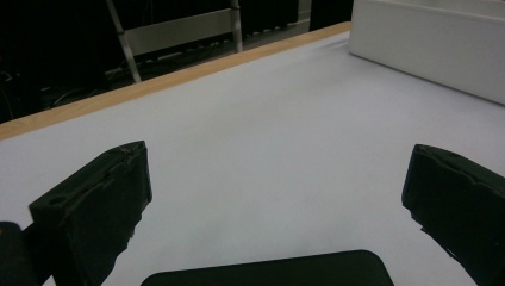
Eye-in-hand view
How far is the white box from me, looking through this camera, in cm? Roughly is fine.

approx. 33 cm

